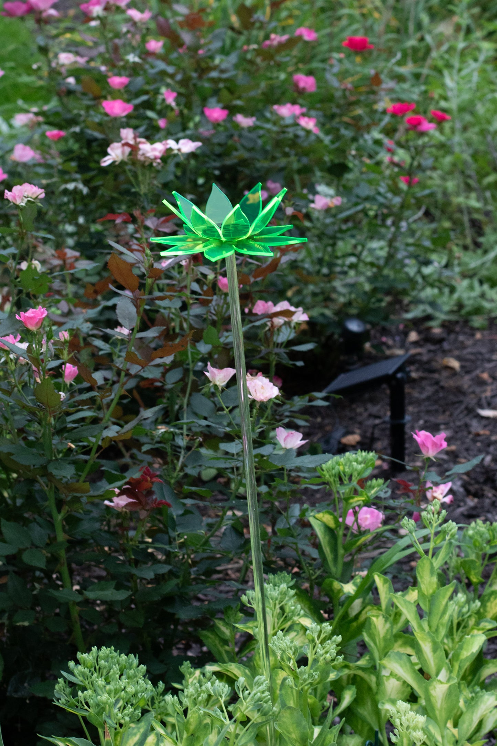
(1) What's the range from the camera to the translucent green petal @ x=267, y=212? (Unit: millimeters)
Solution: 989 millimeters
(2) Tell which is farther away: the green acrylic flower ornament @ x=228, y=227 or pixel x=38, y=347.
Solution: Pixel x=38, y=347
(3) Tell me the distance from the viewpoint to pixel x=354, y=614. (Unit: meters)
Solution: 1.478 meters
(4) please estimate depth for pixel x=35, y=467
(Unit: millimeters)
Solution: 1381 millimeters
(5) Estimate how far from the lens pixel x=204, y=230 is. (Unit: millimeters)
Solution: 953 millimeters
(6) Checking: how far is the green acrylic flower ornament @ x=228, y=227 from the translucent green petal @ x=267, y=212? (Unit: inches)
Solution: 2.5 inches
